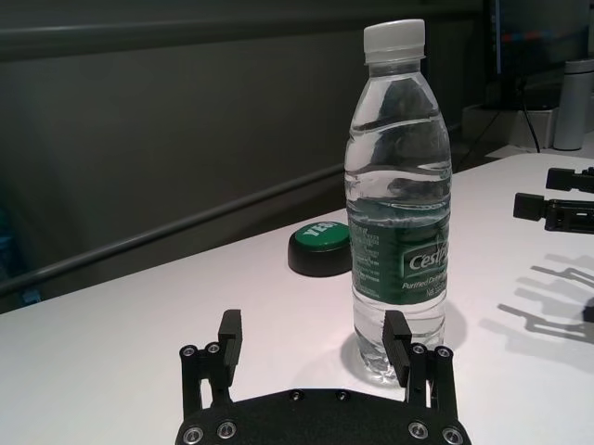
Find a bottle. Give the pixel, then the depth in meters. column 399, row 185, 0.202 meters
